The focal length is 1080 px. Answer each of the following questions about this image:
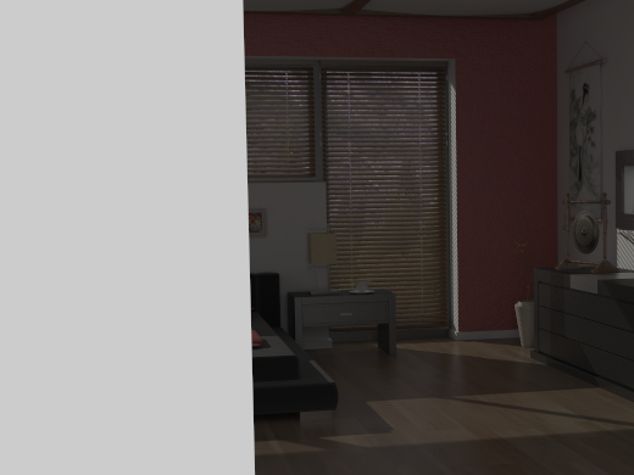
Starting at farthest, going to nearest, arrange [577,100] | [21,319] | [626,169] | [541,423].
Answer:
[577,100], [626,169], [541,423], [21,319]

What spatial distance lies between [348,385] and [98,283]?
502 cm

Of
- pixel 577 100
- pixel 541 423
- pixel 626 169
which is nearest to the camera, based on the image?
pixel 541 423

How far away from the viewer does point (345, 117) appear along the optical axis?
26.4 ft

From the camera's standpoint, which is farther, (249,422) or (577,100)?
(577,100)

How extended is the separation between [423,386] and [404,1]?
98.7 inches

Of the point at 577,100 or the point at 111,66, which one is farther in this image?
the point at 577,100

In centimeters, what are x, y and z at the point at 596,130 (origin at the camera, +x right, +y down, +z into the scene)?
(192, -74, 734)

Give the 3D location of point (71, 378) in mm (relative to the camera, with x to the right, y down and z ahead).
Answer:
(-303, 175, 1365)

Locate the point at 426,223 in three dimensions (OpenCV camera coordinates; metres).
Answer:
(0.83, -0.11, 8.18)

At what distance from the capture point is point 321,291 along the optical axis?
7.49 meters

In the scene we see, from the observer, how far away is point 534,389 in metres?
6.01

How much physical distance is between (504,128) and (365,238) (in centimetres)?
133

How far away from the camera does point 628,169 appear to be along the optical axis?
6.95m

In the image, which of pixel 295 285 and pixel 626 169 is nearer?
pixel 626 169

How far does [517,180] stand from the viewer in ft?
26.5

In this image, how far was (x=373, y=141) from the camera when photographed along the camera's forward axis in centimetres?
809

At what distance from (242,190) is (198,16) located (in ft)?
0.73

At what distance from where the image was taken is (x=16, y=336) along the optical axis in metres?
1.35

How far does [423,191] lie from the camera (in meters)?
8.17

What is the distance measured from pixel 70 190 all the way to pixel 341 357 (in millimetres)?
6100

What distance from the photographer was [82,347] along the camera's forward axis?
1365 mm

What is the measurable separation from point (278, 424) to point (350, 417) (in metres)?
0.37
